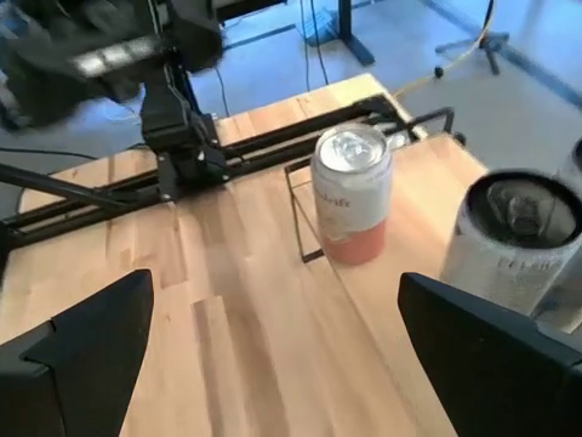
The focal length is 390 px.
sideways move to the pink-and-white can (meters; count right as positive)	0.067
TCP approach distance the pink-and-white can (meters)	0.194
